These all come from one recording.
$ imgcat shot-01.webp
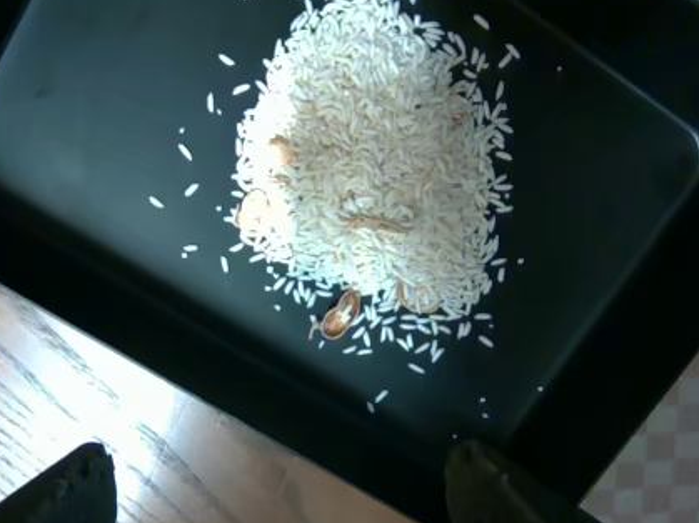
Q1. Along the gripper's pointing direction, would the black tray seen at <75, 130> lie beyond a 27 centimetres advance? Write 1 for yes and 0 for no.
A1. 0

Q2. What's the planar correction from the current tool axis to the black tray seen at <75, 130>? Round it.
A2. 7 centimetres left, 3 centimetres up

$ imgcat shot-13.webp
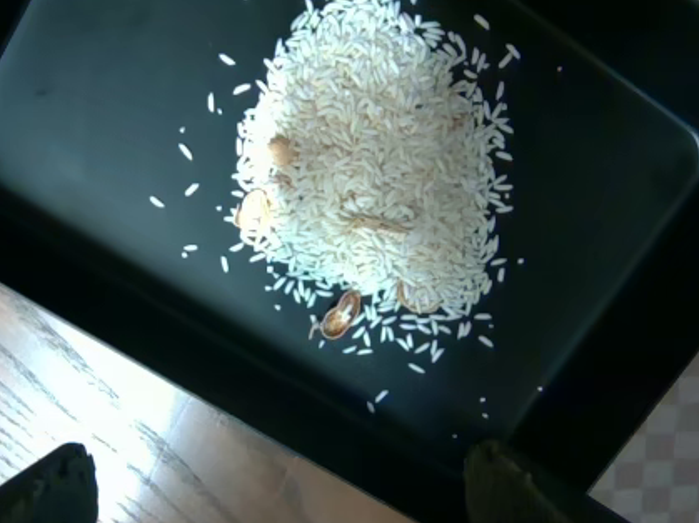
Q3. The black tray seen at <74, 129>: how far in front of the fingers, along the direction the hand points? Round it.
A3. 13 centimetres

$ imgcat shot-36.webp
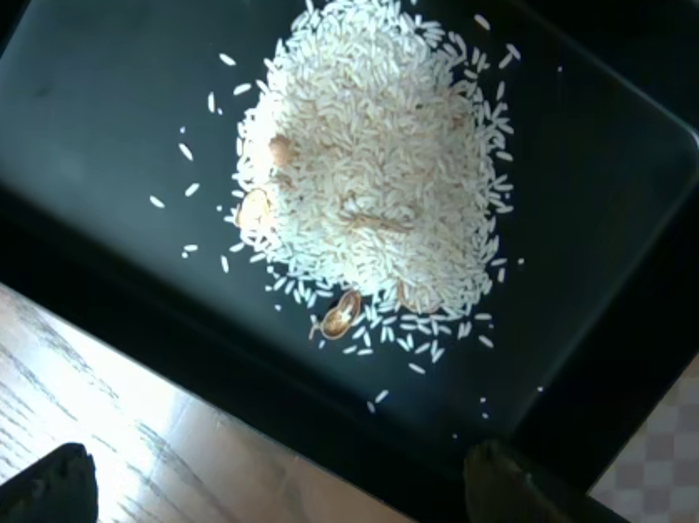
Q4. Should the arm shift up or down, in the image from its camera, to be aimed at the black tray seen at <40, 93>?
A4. up

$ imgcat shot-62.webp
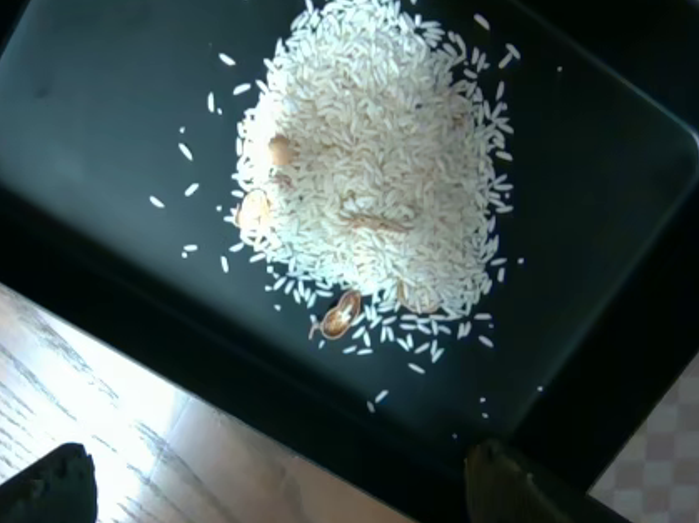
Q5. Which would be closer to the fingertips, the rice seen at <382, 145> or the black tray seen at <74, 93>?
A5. the rice

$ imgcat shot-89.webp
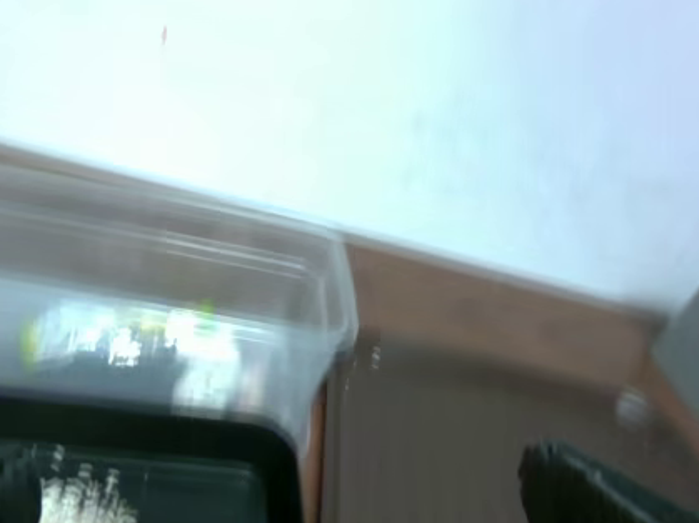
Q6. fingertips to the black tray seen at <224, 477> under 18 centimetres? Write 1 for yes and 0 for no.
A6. 0

